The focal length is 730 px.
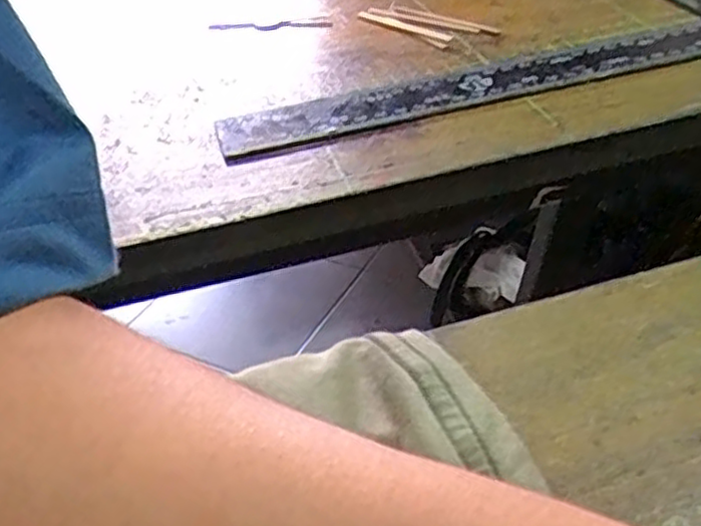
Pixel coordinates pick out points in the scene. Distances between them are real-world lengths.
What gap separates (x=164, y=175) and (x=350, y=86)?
0.364 feet

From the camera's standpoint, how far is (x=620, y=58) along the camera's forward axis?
0.378 metres

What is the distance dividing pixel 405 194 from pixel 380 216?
0.048 feet

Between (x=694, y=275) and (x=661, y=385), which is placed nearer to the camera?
(x=661, y=385)

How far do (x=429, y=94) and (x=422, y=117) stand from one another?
2.5 cm

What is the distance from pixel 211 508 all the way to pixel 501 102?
0.281 meters

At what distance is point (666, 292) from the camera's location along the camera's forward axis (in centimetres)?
23.8

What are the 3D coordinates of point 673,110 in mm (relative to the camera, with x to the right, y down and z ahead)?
(150, -71, 337)

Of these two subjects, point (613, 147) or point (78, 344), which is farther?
point (613, 147)

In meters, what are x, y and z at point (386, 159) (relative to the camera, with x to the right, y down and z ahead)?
(0.016, -0.046, 0.328)

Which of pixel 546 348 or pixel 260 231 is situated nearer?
pixel 546 348

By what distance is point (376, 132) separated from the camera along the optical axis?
0.347 meters

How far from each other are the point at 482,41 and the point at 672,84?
0.110m

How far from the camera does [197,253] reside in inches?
12.47

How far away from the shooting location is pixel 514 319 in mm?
238

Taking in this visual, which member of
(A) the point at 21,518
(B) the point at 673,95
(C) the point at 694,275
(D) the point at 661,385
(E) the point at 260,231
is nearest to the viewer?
(A) the point at 21,518

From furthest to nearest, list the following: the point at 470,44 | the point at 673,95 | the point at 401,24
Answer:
the point at 401,24 > the point at 470,44 > the point at 673,95

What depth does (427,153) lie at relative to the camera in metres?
0.326

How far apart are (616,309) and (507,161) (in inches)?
4.23

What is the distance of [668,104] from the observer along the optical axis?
1.114 ft

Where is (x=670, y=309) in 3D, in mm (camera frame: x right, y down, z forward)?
(102, 15, 232)

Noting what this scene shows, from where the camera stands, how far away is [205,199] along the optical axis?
12.40 inches

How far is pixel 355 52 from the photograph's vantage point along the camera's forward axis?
42.9 centimetres
